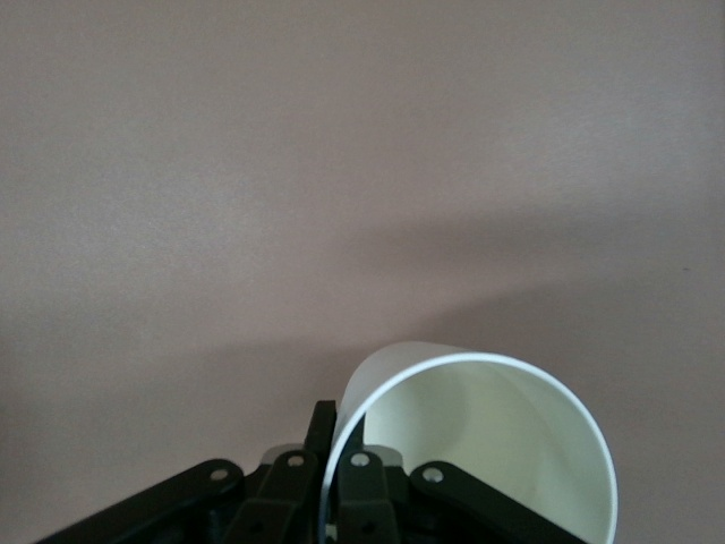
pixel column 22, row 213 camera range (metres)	0.255
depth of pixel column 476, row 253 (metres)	0.268
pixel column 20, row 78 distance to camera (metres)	0.248
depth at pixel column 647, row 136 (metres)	0.265
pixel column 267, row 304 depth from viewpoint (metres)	0.266
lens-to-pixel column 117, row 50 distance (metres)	0.249
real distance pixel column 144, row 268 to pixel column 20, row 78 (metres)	0.125
